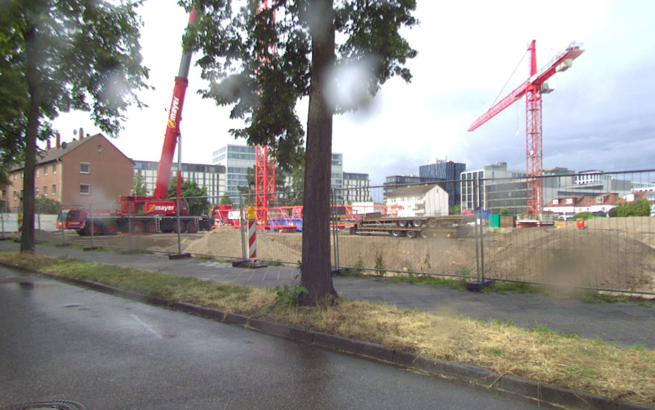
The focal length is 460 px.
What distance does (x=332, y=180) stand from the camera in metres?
6.57

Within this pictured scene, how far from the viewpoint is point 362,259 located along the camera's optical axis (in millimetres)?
10441

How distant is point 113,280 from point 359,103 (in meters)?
6.55

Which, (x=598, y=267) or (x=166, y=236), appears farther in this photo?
(x=166, y=236)

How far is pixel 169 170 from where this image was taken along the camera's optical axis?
50.5 metres

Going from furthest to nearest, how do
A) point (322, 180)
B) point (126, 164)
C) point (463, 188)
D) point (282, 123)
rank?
point (126, 164) > point (282, 123) > point (463, 188) > point (322, 180)

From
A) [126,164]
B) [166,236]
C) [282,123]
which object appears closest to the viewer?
[282,123]

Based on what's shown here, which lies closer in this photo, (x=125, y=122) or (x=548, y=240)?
(x=125, y=122)

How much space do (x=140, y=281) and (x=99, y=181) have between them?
2317 inches

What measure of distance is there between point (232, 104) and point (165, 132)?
149 ft

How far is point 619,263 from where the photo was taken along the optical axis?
28.2 m

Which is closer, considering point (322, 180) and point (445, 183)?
point (322, 180)

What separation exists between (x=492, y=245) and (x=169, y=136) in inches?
1411

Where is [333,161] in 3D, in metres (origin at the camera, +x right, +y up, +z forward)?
(0.09, 0.62, 6.63)

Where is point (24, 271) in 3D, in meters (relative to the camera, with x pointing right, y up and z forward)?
(-8.85, -1.89, 13.21)

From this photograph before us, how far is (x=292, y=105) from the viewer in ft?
30.1

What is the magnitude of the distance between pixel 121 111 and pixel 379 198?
1244 cm

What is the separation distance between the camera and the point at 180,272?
11.8m

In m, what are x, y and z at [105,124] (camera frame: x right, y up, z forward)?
(-8.93, 3.16, 18.27)

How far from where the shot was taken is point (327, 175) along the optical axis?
21.6ft

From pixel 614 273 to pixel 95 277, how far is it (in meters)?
26.9

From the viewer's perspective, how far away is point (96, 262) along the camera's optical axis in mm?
14411

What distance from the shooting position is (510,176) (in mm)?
7952
